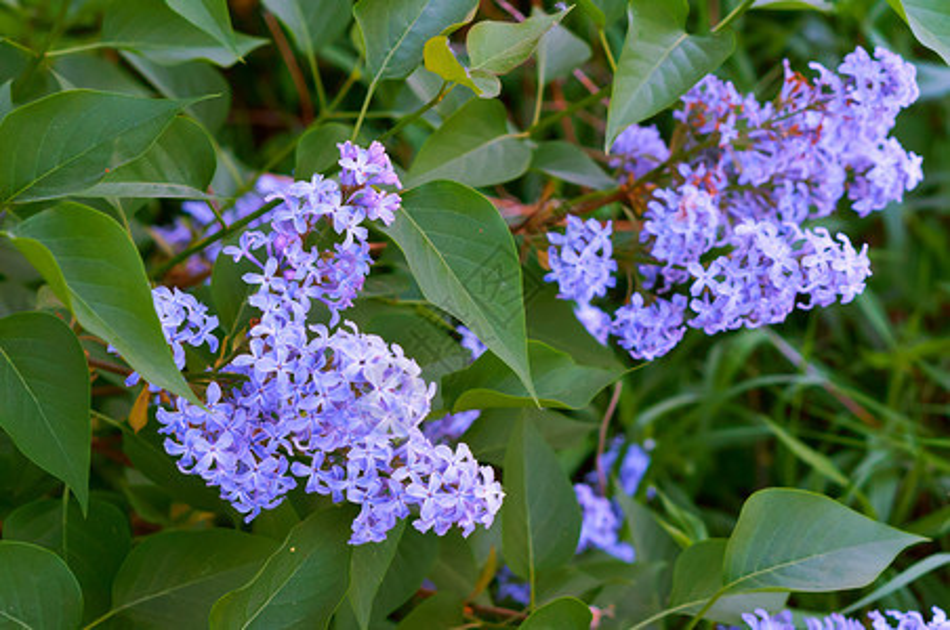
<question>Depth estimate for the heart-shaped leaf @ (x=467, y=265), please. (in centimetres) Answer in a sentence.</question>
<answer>In this image, the depth of the heart-shaped leaf @ (x=467, y=265) is roughly 50 cm.</answer>
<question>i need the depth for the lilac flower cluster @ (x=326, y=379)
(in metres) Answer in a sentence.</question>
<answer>Looking through the camera, the lilac flower cluster @ (x=326, y=379) is about 0.47 m away.</answer>
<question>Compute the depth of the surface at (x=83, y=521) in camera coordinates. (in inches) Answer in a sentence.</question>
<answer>Measured from the camera, the surface at (x=83, y=521) is 22 in away.</answer>
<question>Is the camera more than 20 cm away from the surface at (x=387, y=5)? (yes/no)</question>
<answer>yes</answer>
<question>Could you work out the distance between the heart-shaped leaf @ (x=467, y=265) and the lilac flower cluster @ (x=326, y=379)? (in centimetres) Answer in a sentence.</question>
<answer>In the real scene, the heart-shaped leaf @ (x=467, y=265) and the lilac flower cluster @ (x=326, y=379) are separated by 6 cm, point to point.</answer>
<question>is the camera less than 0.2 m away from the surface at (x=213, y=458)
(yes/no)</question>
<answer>no</answer>
